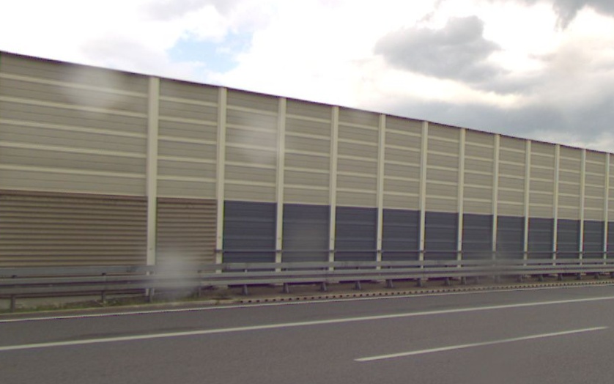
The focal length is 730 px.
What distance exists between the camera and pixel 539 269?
26629 mm

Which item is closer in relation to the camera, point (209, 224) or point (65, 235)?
point (65, 235)

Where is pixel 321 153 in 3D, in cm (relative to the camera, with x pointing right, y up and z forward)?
(46, 113, 2240)

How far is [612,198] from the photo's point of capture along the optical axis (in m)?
32.4

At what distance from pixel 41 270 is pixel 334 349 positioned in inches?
338

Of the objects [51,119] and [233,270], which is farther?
[233,270]

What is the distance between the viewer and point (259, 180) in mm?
21040

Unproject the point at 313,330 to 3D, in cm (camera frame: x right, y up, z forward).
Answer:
(13, -228, 1223)

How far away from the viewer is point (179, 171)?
1958 cm

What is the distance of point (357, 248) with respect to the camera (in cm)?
2286

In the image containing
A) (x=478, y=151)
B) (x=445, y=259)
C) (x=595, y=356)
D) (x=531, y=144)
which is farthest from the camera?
(x=531, y=144)

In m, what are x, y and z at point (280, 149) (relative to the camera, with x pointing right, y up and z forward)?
(-0.73, 1.17, 21.41)

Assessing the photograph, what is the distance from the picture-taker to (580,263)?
2814 cm

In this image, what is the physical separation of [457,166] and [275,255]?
8.46 m

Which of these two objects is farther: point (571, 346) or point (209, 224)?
point (209, 224)

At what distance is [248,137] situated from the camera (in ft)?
68.3

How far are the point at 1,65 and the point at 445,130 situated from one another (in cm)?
1470

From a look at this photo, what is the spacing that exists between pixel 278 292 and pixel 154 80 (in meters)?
6.20

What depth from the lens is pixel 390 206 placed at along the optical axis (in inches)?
949

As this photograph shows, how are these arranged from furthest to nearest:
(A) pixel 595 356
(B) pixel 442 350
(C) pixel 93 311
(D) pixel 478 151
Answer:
(D) pixel 478 151
(C) pixel 93 311
(B) pixel 442 350
(A) pixel 595 356

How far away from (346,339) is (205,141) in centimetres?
1014

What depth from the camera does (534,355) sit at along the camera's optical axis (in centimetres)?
940

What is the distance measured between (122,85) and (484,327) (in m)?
11.1
